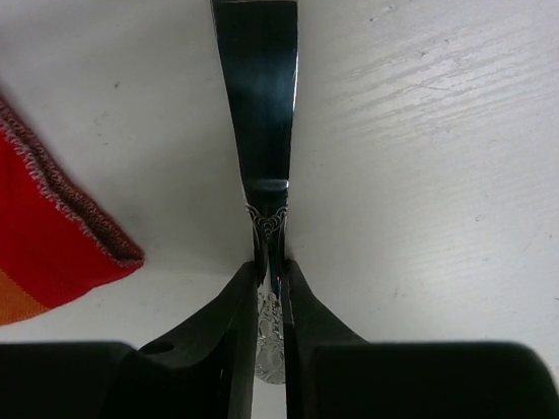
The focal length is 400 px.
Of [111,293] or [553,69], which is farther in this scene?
[111,293]

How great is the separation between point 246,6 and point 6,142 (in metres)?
0.072

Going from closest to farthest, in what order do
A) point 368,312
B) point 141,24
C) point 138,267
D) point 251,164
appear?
point 141,24 < point 251,164 < point 138,267 < point 368,312

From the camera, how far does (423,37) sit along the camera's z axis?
0.099m

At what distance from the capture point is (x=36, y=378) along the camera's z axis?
3.2cm

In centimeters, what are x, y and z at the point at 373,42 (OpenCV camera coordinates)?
(2.4, -4.2, 10.0)

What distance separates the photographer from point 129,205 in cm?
13.1

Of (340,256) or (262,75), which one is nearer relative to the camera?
(262,75)

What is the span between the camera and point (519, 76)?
10.5cm

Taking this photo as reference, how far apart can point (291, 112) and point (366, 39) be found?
2.6 cm

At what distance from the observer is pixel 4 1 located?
9.5 centimetres

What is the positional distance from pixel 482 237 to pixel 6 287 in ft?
0.556

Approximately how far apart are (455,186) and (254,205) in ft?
0.210

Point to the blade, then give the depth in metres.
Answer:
(260, 93), 0.106 metres

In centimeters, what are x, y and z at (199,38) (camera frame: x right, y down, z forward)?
(-2.0, -4.2, 10.0)

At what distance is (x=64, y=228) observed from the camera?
124mm

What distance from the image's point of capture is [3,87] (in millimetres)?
107

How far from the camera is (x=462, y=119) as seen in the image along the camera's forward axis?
112 millimetres
